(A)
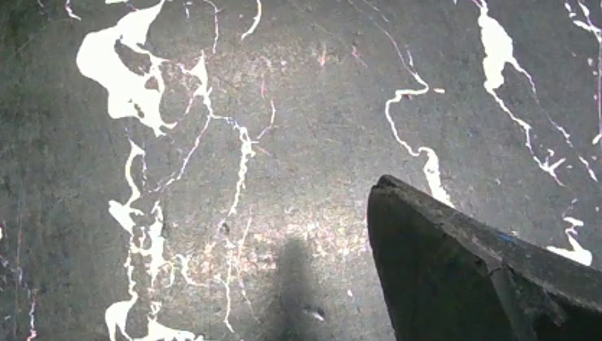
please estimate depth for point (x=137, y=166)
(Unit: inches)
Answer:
~7.1 inches
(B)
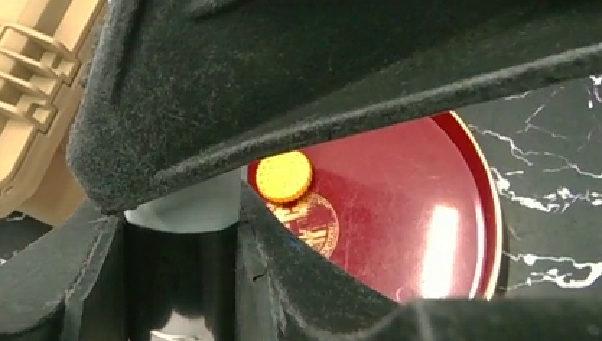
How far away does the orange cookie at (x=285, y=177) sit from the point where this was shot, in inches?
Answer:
~20.6 inches
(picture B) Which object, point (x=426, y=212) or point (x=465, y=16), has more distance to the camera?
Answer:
point (x=426, y=212)
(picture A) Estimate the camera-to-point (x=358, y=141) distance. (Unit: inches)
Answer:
~7.9 inches
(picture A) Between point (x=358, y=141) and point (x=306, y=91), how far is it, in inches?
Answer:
~0.9 inches
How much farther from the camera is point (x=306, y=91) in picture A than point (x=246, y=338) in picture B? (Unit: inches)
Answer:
4.1 inches
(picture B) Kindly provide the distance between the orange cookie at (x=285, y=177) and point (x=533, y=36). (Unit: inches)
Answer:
~17.5 inches
